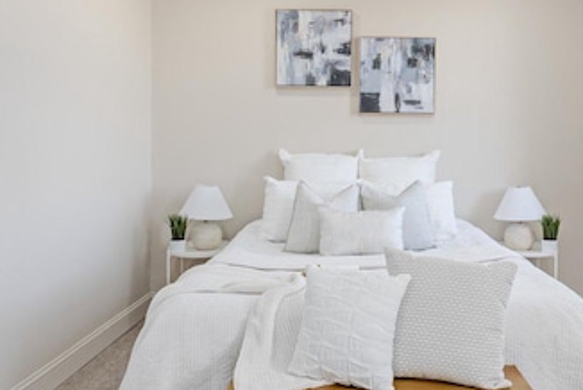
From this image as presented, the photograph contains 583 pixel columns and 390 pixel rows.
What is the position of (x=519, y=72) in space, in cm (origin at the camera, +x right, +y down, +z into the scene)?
(156, -84, 377)

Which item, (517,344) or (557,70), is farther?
(557,70)

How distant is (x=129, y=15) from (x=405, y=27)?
1.76 m

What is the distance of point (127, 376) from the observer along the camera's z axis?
195 cm

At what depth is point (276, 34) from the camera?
393 cm

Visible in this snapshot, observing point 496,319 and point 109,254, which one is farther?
point 109,254

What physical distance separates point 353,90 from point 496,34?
1.04 m

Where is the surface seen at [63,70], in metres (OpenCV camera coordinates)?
(-1.08, -0.60, 2.94)

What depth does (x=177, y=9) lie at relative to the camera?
4011mm

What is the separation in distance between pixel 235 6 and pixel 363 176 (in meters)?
1.45

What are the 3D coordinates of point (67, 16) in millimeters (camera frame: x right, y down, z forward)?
(-1071, -866, 2961)

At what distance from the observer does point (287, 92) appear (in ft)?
13.0

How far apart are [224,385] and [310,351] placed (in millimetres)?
348

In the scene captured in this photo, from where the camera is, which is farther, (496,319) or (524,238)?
(524,238)

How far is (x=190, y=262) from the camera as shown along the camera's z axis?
400 cm

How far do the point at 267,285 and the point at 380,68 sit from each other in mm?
2230

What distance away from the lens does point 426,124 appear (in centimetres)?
385

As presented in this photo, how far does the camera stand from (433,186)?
3.36 meters

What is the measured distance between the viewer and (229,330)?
1.91 m

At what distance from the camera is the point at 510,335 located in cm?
183

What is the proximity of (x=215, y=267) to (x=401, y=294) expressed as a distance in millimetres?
965
